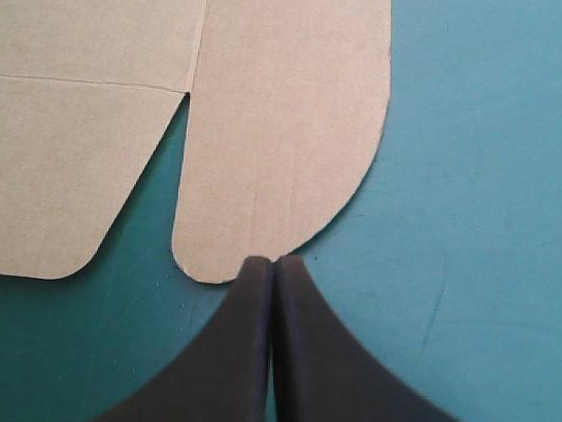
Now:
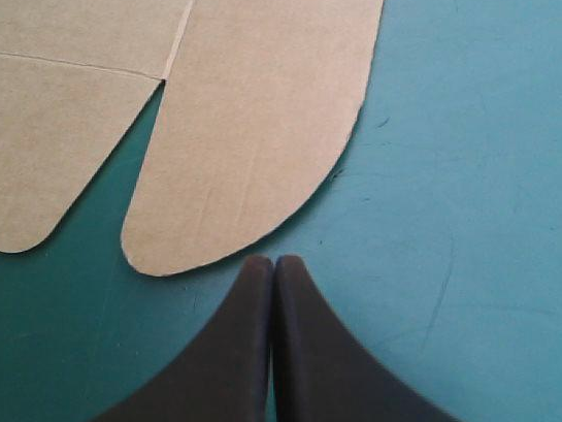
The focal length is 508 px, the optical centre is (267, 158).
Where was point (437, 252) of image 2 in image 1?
[431, 267]
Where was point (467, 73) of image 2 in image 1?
[458, 91]
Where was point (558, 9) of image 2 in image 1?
[546, 29]
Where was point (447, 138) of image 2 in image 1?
[439, 155]
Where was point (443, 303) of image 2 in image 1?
[437, 319]
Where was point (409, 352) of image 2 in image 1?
[404, 367]
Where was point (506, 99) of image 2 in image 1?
[497, 116]
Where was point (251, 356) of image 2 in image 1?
on the gripper
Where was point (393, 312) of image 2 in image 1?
[387, 327]
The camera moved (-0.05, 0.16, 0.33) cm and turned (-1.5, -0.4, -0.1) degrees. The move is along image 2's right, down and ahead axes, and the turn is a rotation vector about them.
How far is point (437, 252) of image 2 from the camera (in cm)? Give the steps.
In image 1: (431, 267)
Lens distortion: small
With the camera's turn undone = (431, 267) rotated by (1.5, 0.4, 0.1) degrees = (434, 254)
Parallax in x = 434 - 437 = -3 px, too small to triangulate
Depth by eye ~ 21.3 cm
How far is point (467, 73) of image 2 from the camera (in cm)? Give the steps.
In image 1: (458, 91)
Lens distortion: small
With the camera's turn undone = (458, 91) rotated by (1.5, 0.4, 0.1) degrees = (463, 78)
Parallax in y = 78 - 73 = 5 px, too small to triangulate
Depth by eye ~ 24.0 cm
